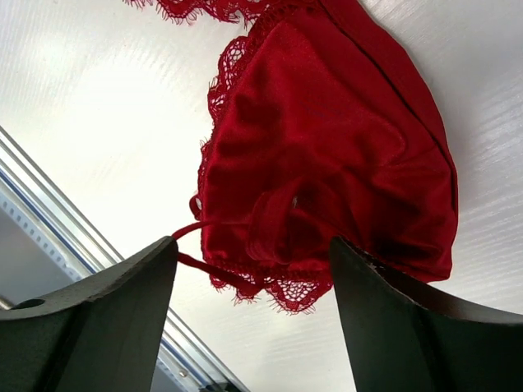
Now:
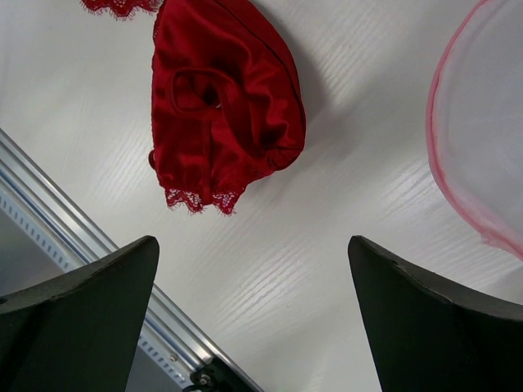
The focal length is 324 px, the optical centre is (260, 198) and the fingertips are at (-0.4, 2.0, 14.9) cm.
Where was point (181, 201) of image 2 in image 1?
[231, 285]
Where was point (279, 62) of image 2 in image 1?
[445, 161]
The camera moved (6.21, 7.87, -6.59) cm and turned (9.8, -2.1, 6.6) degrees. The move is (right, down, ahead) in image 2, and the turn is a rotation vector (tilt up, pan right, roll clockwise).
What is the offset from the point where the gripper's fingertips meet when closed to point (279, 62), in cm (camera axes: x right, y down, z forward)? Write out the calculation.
Same point in image 1: (445, 161)
Lens distortion: small
Without the rotation = (445, 161) rotated by (-9.8, 2.1, -6.6) degrees = (457, 194)
Disparity in x = 457 - 279 = 178 px
Pixels from centre = 457 - 260 = 197 px
Depth = (focal length * move right - pixels from centre * move ahead) / disparity = (324 * 6.21 - 197 * (-6.59)) / 178 = (2012.04 - (-1298.23)) / 178 = 3310.27 / 178 = 18.6 cm
Right of the camera = (x - centre x) * depth / focal length = (279 - 260) * 18.6 / 324 = 1.1 cm
Down from the camera = (y - centre y) * depth / focal length = (62 - 198) * 18.6 / 324 = -7.8 cm
Offset = (right, down, depth) - fingertips = (1.1, -7.8, 18.6) - (-0.4, 2.0, 14.9) = (1.5, -9.8, 3.7) cm
Between the fingers? no
